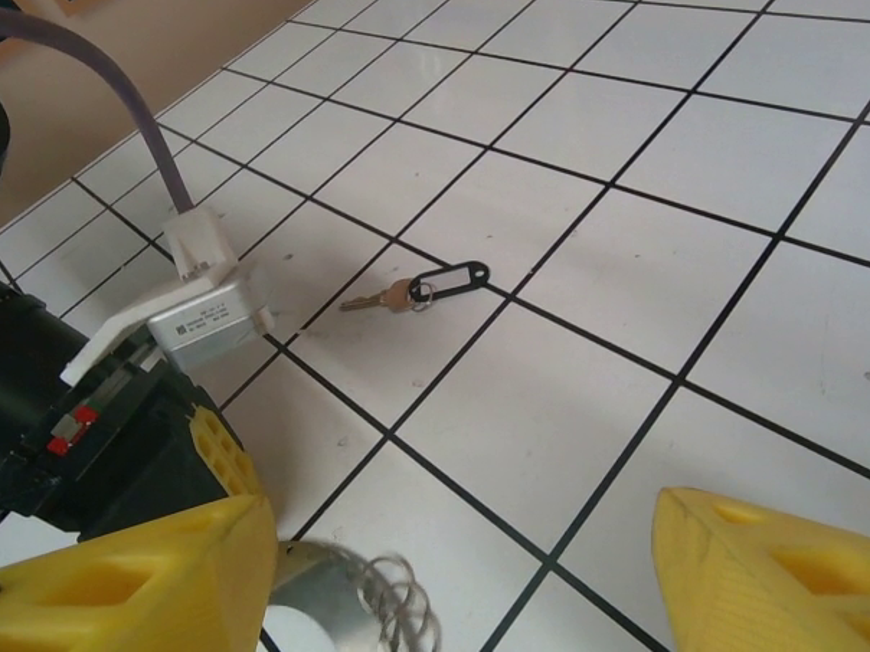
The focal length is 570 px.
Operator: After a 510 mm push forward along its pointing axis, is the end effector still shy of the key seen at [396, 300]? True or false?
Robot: false
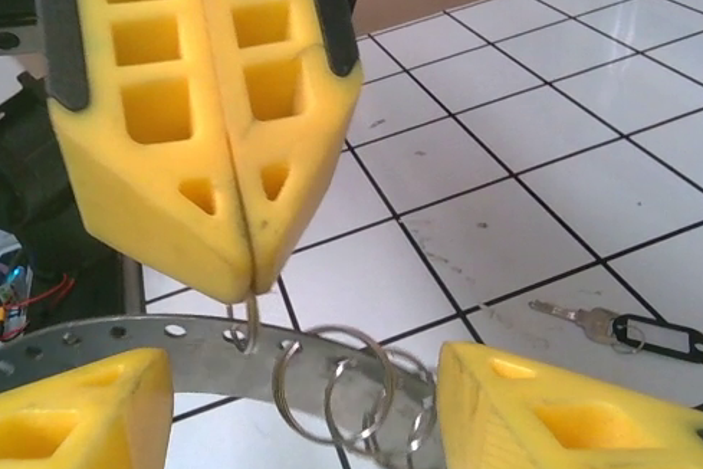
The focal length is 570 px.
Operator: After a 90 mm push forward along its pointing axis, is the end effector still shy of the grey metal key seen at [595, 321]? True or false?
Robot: true
